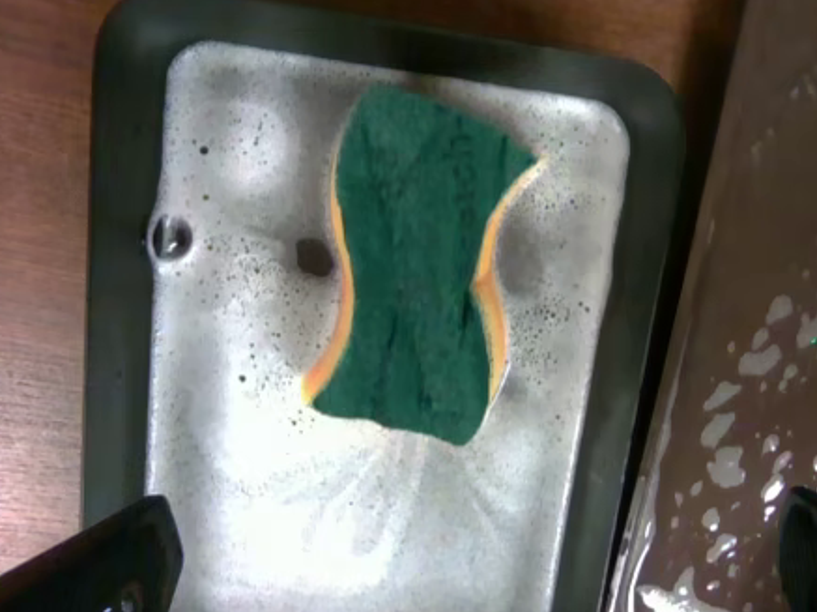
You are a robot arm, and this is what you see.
Operator: What is the remaining forward travel for the fingers to reach the green sponge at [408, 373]?
Robot: Around 11.1 centimeters forward.
Operator: Which way is the green sponge from the fingertips, left or right, and how far?
Robot: About 2.6 centimeters left, I think.
